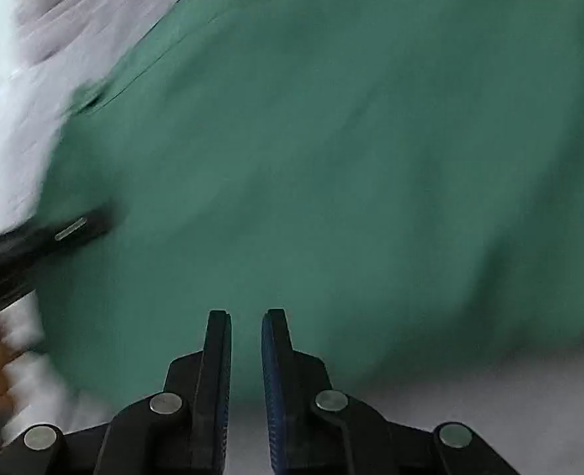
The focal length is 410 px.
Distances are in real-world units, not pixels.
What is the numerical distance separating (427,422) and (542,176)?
110 mm

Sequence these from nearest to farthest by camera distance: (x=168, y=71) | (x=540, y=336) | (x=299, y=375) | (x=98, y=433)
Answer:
(x=98, y=433), (x=299, y=375), (x=540, y=336), (x=168, y=71)

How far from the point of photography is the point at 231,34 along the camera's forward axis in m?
0.233

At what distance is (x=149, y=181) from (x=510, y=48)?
22.0cm

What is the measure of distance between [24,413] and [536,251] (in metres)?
0.472

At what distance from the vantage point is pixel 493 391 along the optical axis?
0.475ft

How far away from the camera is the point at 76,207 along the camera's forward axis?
291 millimetres

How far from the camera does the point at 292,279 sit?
18.8 cm

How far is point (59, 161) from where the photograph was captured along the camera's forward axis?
307 mm

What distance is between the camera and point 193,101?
23.7 cm

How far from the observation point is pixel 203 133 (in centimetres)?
23.0

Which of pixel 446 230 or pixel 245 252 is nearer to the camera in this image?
pixel 446 230

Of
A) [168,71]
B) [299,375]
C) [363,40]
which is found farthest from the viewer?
[168,71]

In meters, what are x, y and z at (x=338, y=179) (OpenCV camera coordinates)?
(0.022, -0.027, 0.188)

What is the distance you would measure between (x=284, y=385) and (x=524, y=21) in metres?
0.184

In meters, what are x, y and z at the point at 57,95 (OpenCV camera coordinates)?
(-0.282, -0.173, 0.415)

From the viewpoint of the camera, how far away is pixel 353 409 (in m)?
0.080

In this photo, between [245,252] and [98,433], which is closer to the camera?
[98,433]

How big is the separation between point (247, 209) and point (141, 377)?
0.416 feet

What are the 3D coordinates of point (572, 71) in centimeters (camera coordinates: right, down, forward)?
(12.5, -6.8, 13.6)

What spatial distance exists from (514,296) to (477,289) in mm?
16

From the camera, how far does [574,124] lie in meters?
0.132

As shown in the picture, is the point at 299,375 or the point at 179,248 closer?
the point at 299,375
